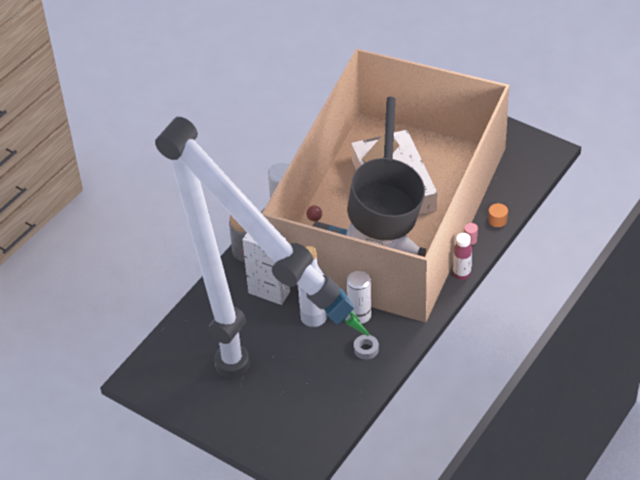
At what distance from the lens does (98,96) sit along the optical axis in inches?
219.93

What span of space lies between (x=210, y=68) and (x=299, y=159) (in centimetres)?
196.7

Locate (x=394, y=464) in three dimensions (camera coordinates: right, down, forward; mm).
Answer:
(211, 637, 4524)

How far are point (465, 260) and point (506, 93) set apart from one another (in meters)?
0.449

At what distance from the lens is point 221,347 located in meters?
3.547

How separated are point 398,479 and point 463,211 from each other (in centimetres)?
105.1

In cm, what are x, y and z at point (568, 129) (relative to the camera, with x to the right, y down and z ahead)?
(84.0, -37.4, 538.7)

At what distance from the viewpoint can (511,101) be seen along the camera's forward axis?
5488 mm

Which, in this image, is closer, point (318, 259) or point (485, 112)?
point (318, 259)

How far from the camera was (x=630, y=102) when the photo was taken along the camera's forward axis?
546.2cm

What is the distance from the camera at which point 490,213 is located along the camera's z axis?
3.850 meters

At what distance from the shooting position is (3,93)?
15.434ft

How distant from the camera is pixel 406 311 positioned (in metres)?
3.679

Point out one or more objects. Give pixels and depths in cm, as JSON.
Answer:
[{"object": "pot", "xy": [385, 191], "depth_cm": 373.8}, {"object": "can", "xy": [360, 294], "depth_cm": 360.2}]

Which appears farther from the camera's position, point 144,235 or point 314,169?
point 144,235

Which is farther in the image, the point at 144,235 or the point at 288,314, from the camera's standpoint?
the point at 144,235

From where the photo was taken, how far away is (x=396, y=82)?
13.163 ft

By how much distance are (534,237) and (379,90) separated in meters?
1.204
